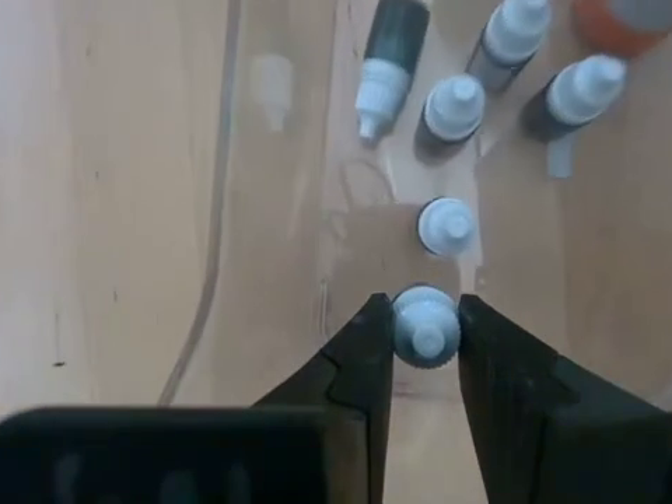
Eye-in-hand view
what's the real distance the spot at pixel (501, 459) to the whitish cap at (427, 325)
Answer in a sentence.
The spot at pixel (501, 459) and the whitish cap at (427, 325) are 28 millimeters apart.
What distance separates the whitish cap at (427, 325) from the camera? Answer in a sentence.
By my estimate, the whitish cap at (427, 325) is 92 millimeters from the camera.
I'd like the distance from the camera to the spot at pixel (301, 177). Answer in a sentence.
The depth of the spot at pixel (301, 177) is 182 millimeters.
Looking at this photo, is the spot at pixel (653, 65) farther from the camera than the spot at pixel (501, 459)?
Yep
